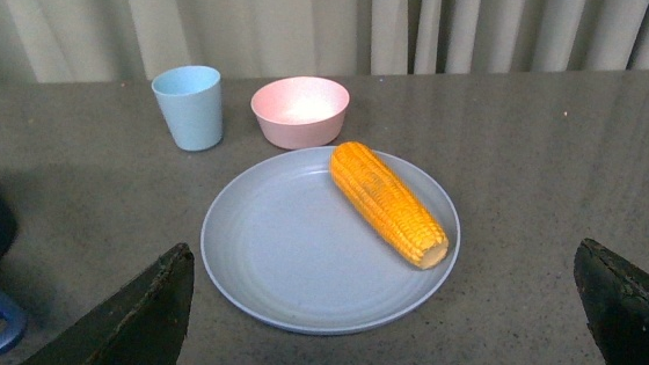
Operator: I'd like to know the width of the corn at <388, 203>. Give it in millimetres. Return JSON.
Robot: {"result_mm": 48}
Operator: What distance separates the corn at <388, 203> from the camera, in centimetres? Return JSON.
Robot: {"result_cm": 40.5}
